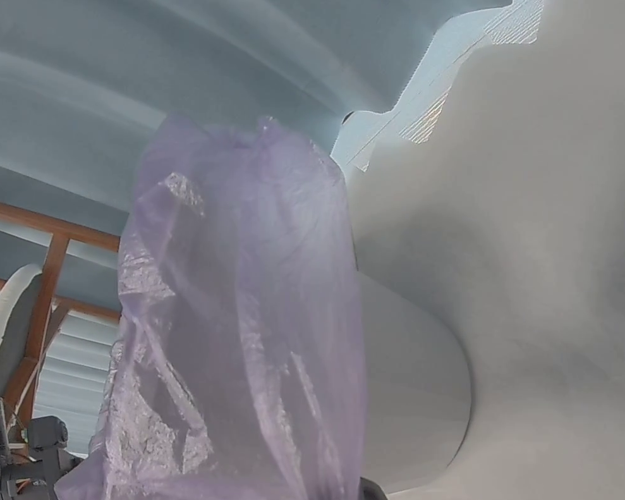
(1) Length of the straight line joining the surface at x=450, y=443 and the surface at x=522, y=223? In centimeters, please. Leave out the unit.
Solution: 19.7
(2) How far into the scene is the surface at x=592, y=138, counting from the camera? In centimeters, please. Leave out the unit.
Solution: 22.8
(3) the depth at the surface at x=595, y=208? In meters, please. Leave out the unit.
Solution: 0.206
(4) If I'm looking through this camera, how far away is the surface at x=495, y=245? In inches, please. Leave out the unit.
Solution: 10.7
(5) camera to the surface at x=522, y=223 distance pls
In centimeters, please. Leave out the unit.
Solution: 25.8
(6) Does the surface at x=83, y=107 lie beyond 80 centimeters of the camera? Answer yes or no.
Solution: no
